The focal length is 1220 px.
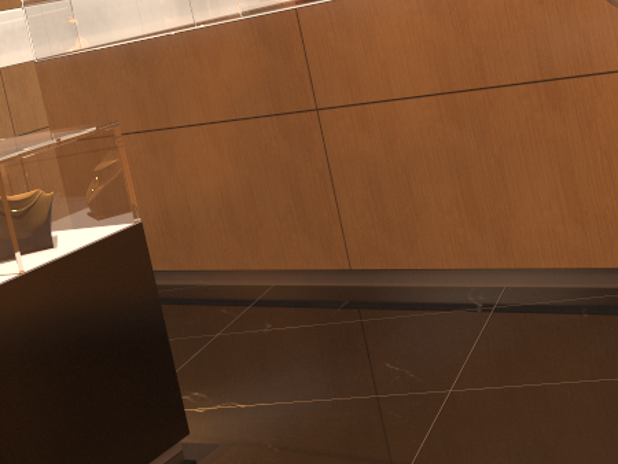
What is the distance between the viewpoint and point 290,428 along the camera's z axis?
14.7ft

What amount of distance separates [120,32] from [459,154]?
2249 millimetres

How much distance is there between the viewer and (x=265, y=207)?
6.48 metres

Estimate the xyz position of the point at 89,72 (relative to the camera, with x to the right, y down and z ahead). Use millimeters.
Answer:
(-1288, -940, 7056)

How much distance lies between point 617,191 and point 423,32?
111 cm

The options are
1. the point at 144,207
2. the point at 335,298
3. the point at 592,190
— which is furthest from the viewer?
the point at 144,207

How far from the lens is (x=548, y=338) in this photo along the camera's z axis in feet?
16.1

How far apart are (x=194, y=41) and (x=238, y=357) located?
1885 millimetres

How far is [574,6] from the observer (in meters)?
5.07

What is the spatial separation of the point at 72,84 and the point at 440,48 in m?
2.61

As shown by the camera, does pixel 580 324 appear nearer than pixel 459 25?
Yes

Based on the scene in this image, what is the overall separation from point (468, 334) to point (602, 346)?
0.63 metres

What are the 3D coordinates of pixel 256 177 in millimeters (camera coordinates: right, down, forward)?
(-281, -288, 6460)

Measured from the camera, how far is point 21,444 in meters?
3.71

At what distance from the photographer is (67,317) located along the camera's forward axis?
12.9 ft

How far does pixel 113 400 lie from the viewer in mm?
4098

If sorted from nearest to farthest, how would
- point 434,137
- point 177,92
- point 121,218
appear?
point 121,218, point 434,137, point 177,92

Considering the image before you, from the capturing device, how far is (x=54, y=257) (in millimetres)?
3901

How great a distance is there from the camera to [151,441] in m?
4.26

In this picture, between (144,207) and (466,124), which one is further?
(144,207)

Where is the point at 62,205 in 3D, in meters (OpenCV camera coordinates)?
(-0.81, -0.09, 3.95)

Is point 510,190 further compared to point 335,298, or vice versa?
point 335,298

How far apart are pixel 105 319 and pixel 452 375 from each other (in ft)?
4.54
